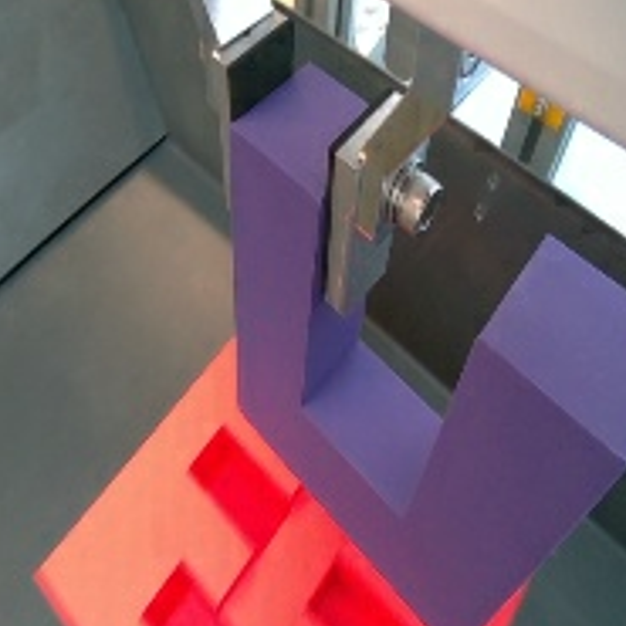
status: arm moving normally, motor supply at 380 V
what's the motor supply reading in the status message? 380 V
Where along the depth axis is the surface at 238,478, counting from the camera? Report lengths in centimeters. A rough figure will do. 39 cm.
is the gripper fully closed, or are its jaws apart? jaws apart, around a block
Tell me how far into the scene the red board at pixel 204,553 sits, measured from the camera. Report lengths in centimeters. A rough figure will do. 32 cm.
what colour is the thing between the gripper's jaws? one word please purple
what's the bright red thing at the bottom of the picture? a board with rectangular slots
